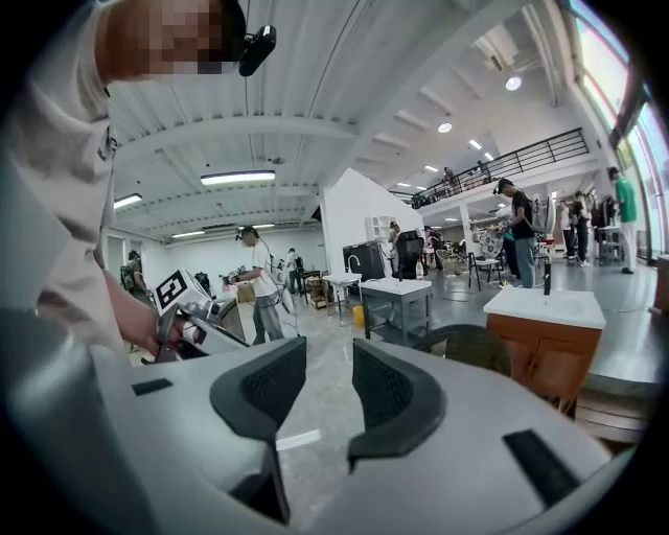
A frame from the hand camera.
Depth estimate for the surface at (462, 292), please. Measure in feet.
Answer:
6.9 ft
Is the surface at (427, 303) at a shallower depth than the surface at (452, 180)?
Answer:
Yes
Identify whichever of the surface at (398, 253) and the surface at (451, 202) lies farther from the camera.
Answer:
The surface at (451, 202)
Guess how far the surface at (456, 158) is from the lens. Measure in feet.
Answer:
15.5 ft
What depth would a depth sensor at the camera report for the surface at (400, 342), in feet?
Answer:
4.7 ft
What is the distance between the surface at (400, 342) and the surface at (451, 202), measured point to point, in feet?
Answer:
21.9 ft
